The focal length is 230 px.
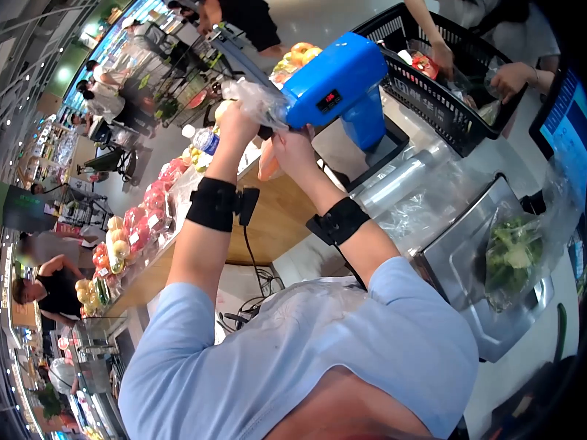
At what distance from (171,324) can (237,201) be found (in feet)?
0.763

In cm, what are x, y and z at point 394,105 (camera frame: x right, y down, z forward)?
(36.5, -39.0, 65.9)

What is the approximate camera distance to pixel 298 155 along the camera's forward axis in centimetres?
40.9

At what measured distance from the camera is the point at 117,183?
11.473 feet

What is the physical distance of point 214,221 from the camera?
0.343 metres

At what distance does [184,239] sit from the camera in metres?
0.325

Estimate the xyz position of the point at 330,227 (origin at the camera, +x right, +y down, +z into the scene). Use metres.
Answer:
(0.070, 0.014, 0.430)

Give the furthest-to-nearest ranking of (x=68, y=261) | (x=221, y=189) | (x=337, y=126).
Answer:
(x=68, y=261)
(x=337, y=126)
(x=221, y=189)

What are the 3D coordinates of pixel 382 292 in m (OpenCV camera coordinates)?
(0.142, 0.112, 0.323)

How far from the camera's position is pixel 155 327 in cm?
22.0

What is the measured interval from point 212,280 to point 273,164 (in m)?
0.250

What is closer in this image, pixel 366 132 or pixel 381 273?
pixel 381 273

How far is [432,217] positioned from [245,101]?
1.684ft

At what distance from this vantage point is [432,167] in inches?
20.54

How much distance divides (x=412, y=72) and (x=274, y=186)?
0.631 metres

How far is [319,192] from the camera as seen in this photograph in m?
0.416

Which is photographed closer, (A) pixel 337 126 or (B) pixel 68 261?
(A) pixel 337 126

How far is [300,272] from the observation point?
61.38 inches

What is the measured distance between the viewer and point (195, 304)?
0.262m

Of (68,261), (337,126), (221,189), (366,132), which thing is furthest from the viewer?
(68,261)

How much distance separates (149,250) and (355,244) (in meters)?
0.848

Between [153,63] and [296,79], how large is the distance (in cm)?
326.7
